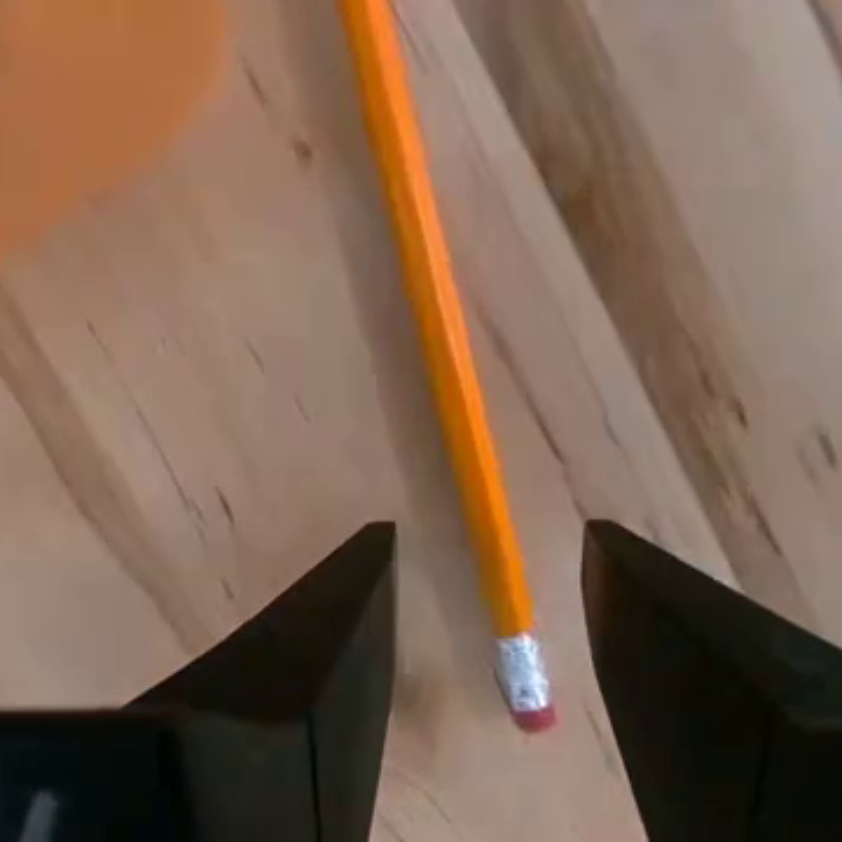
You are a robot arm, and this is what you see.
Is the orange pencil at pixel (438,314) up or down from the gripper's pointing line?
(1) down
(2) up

(2)

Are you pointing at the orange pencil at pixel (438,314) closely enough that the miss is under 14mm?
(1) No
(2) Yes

(1)

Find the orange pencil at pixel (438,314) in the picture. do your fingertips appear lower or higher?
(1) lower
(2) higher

(1)

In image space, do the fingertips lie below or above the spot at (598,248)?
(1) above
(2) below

(2)

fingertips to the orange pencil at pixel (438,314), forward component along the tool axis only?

2.2cm

